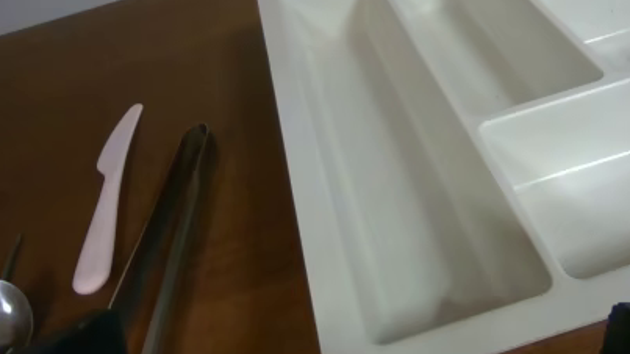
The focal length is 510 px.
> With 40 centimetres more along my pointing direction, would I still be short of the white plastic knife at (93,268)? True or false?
False
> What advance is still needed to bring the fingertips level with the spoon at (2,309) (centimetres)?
About 12.7 centimetres
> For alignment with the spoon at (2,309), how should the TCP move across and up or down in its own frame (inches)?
Left: 7.4 inches, down: 4.5 inches
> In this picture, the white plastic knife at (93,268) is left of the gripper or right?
Left
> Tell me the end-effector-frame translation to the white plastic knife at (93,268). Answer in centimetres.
Left: 15.9 centimetres, down: 11.7 centimetres, forward: 16.2 centimetres
